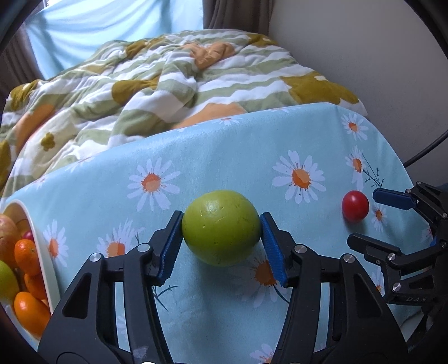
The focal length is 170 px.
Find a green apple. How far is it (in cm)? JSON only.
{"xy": [221, 227], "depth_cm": 9.2}
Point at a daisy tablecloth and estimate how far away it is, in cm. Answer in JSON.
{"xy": [224, 157], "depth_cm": 17.0}
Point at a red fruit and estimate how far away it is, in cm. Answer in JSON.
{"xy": [355, 206], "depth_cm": 12.7}
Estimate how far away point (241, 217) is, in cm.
9.7
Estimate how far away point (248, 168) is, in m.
0.17
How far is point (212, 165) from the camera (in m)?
0.17
